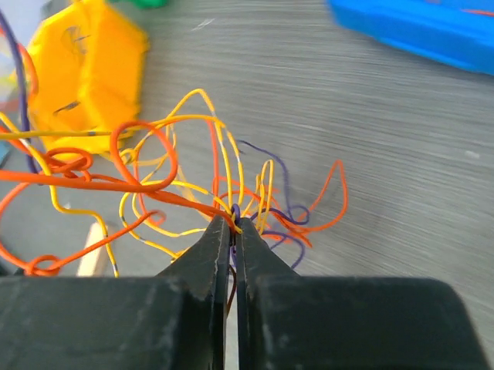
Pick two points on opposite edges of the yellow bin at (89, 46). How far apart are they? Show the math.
Physical span ≈ 13.2 cm
Opposite edges: (35, 65), (142, 65)
Span in pixels = 142 − 35 = 107 px
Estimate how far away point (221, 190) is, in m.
0.320
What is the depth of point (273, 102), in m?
0.315
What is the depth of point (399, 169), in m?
0.243
